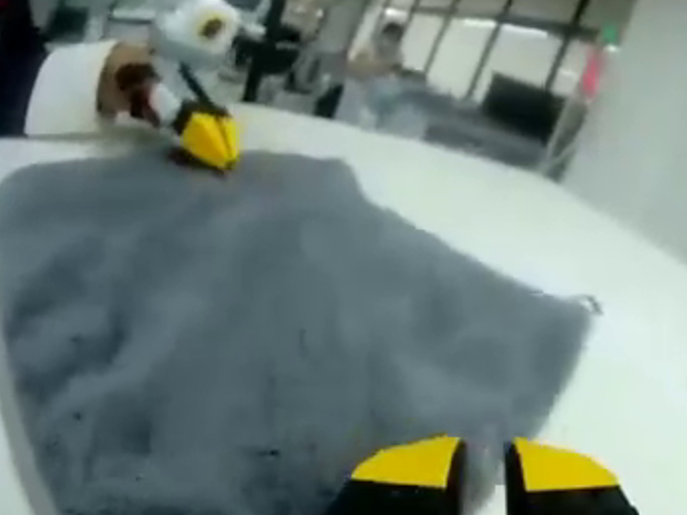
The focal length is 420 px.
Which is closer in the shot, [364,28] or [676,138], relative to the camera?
[676,138]

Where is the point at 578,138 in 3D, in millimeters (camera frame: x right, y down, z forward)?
(1510, -803, 2414)

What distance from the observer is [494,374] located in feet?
0.65

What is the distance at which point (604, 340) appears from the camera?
0.28m

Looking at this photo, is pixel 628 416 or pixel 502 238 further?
pixel 502 238

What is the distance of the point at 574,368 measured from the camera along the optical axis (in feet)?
0.77

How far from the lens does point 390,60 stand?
3015 millimetres

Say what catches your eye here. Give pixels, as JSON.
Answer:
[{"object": "towel", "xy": [208, 330]}]

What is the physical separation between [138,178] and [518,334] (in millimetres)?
295

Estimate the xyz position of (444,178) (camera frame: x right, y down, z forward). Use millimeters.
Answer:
(149, -119, 618)

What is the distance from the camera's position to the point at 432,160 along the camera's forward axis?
71.2 centimetres

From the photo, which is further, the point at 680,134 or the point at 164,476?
the point at 680,134

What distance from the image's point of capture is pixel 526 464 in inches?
3.37

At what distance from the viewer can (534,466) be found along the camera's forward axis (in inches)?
3.30

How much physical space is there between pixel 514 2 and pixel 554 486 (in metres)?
4.97

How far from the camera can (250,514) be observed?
0.383 ft

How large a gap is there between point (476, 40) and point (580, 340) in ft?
16.17

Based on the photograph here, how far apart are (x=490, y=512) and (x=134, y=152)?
1.267 feet
